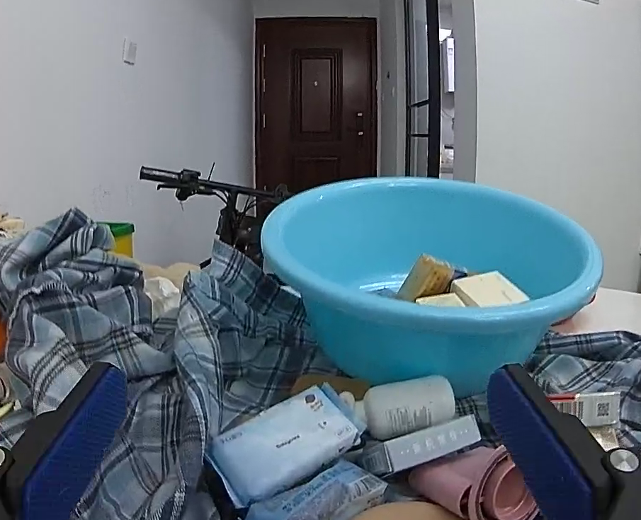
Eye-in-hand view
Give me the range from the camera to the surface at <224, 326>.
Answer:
The depth is 349 millimetres.
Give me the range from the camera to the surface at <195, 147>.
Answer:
The depth is 2173 millimetres.
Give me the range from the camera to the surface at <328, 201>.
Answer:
The depth is 469 millimetres.
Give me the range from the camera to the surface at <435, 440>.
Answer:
The depth is 232 millimetres.
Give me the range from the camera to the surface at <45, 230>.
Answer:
The depth is 334 millimetres.
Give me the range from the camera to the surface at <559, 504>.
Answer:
The depth is 69 millimetres.
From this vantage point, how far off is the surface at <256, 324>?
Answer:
I'd estimate 433 millimetres.
